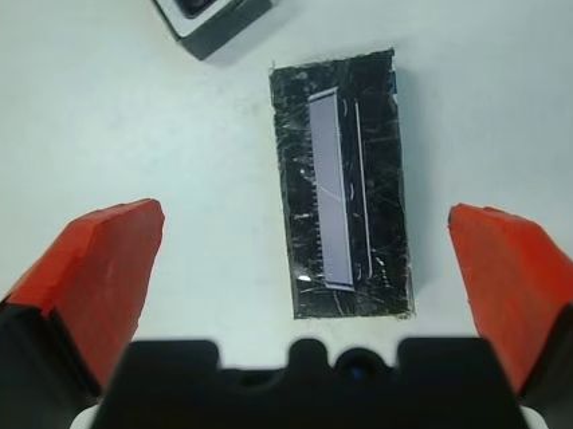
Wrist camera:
The estimated length of the lid is 4.3 inches.
The true width of the lid is 2.1 inches.
